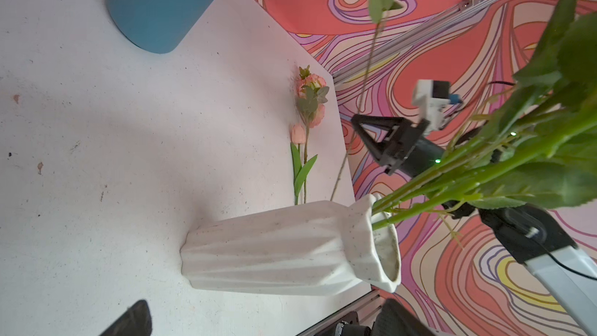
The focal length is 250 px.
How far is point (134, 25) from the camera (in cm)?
30.8
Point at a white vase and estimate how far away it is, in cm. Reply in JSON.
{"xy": [306, 249], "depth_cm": 19.6}
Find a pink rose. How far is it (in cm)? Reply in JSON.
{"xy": [315, 122], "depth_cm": 63.3}
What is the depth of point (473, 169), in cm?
14.3
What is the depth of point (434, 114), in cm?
38.0
